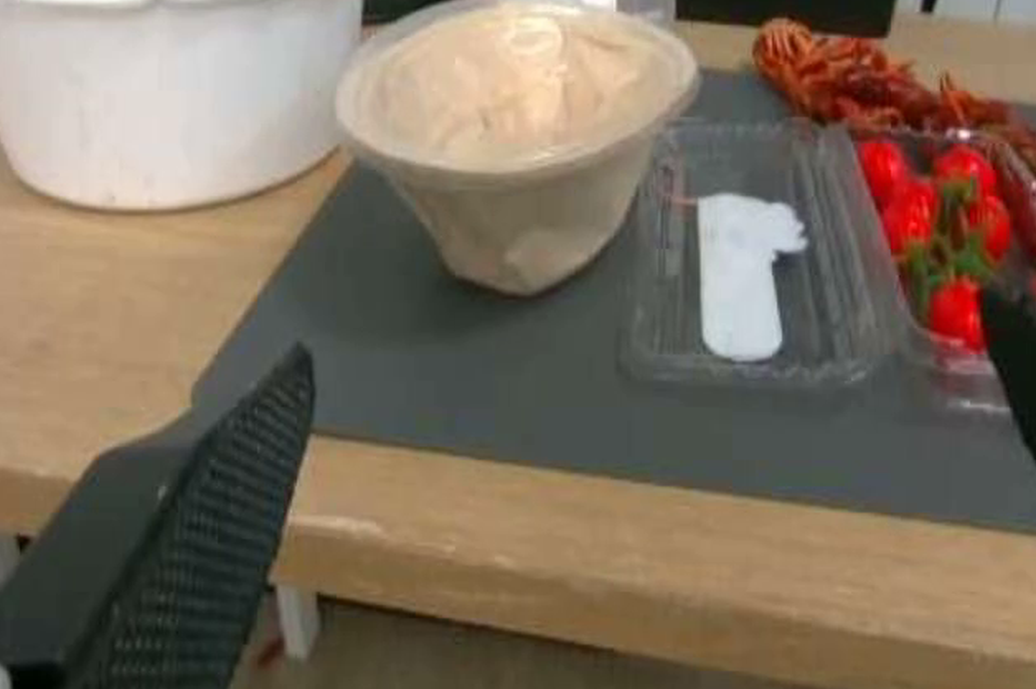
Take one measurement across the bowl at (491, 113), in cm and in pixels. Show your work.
True size ≈ 13.8 cm
Edge pixels: (367, 43), (634, 194)
Size in the image = sqrt((634 - 367)^2 + (194 - 43)^2) = 307 px
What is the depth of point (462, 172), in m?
0.294
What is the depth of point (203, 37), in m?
0.375
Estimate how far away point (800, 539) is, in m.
0.267
